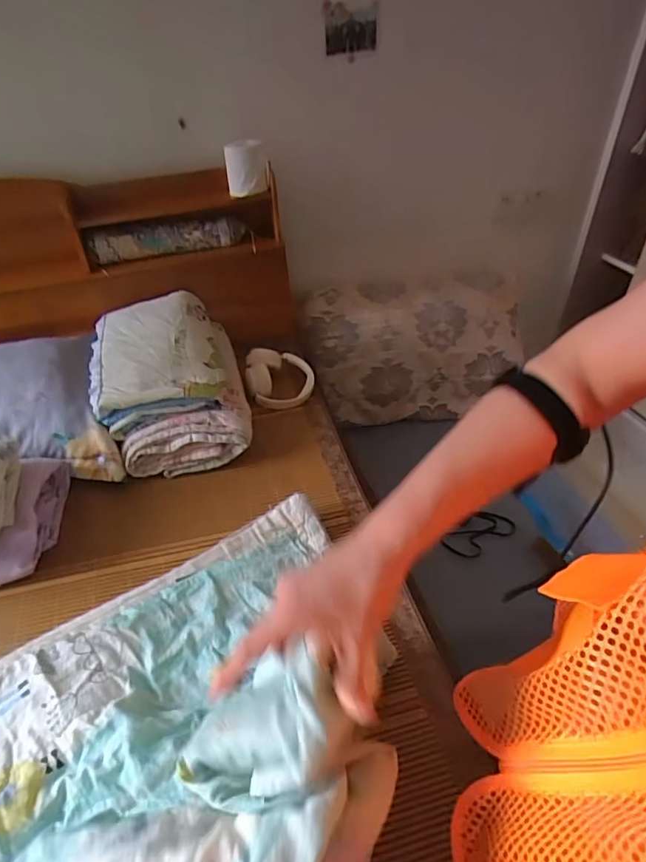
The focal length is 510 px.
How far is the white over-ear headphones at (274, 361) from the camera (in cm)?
125.1
